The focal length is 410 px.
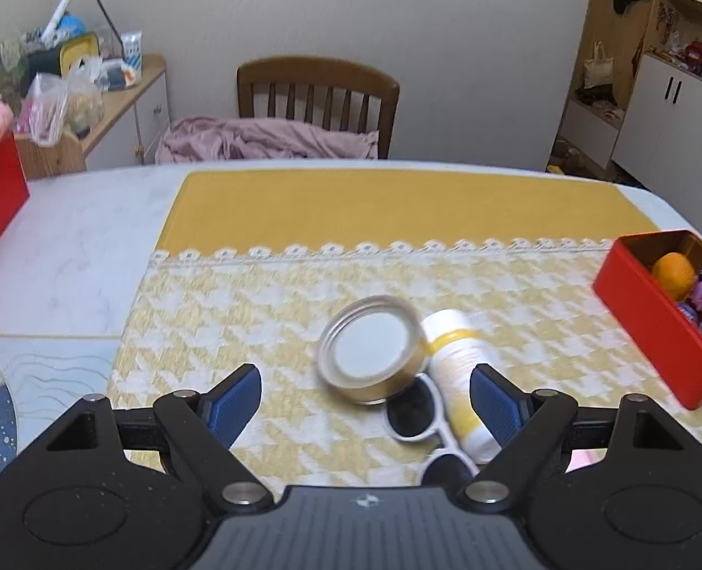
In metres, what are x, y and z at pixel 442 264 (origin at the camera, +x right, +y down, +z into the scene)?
(0.089, -0.020, 0.398)

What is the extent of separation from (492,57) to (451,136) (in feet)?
0.972

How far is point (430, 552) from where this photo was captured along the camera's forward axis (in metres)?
0.046

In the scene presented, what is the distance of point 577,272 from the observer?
40.8cm

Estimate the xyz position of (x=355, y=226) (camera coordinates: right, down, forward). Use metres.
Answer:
(0.004, -0.062, 0.435)

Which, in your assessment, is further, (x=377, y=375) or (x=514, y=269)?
(x=514, y=269)

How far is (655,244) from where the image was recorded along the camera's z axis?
38.5 cm

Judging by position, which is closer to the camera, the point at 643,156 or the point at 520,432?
the point at 520,432

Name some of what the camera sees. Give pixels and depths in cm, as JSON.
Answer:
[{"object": "red tin box", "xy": [664, 329], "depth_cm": 29.4}, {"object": "wooden chair", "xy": [319, 71], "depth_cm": 97.2}, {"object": "cluttered side cabinet", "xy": [110, 108], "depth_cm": 65.5}, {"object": "round gold tin", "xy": [370, 349], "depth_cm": 27.3}]

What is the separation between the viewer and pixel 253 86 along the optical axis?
3.351 ft

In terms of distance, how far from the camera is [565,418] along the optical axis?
0.086m

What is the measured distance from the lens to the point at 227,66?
3.237ft

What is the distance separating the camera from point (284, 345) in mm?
312

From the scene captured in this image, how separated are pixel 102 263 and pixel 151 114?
648 mm

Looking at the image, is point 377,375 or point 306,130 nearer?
point 377,375

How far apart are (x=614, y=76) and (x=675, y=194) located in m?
1.168

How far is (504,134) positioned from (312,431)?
1295mm

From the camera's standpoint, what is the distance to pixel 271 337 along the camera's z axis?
0.317 meters
